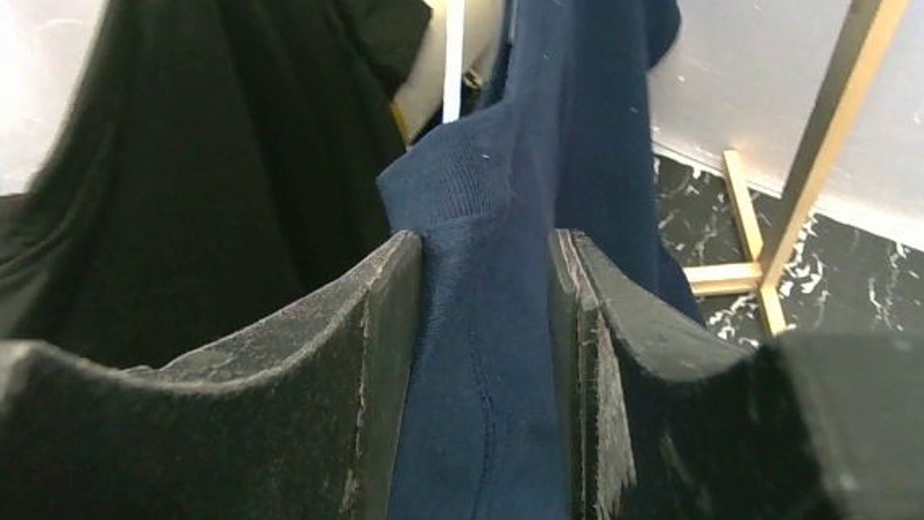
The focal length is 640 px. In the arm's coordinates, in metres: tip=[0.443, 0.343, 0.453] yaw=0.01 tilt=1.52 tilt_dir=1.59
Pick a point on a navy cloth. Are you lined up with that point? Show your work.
Navy cloth: pixel (440, 188)
Going straight down, the gripper lands at: (484, 241)
Error right in the image ≈ -0.009 m
Error up in the image ≈ 0.011 m
Image right, in the arm's axes = (cos(yaw), sin(yaw)) = (cos(0.01), sin(0.01)) = (1.000, 0.010)
Image up, in the arm's axes = (-sin(yaw), cos(yaw)) = (-0.010, 1.000)
Move = error right × image right + error up × image up = -0.009 × (1.000, 0.010) + 0.011 × (-0.010, 1.000) = (-0.009, 0.011) m
Goal = tip + move = (0.443, 0.343) + (-0.009, 0.011) = (0.434, 0.354) m
Length of the move = √((-0.009)² + 0.011²) = 0.014 m
Lined up (within 0.02 m)? 0.014 < 0.02, so yes
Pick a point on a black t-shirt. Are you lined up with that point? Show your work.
Black t-shirt: pixel (256, 98)
Going straight down, the gripper lands at: (484, 241)
Error right in the image ≈ -0.146 m
Error up in the image ≈ 0.156 m
Image right, in the arm's axes = (cos(yaw), sin(yaw)) = (cos(0.01), sin(0.01)) = (1.000, 0.010)
Image up, in the arm's axes = (-sin(yaw), cos(yaw)) = (-0.010, 1.000)
Move = error right × image right + error up × image up = -0.146 × (1.000, 0.010) + 0.156 × (-0.010, 1.000) = (-0.148, 0.155) m
Goal = tip + move = (0.443, 0.343) + (-0.148, 0.155) = (0.295, 0.498) m
Length of the move = √((-0.148)² + 0.155²) = 0.214 m
Lined up (within 0.02 m)? 0.214 ≥ 0.02, so no
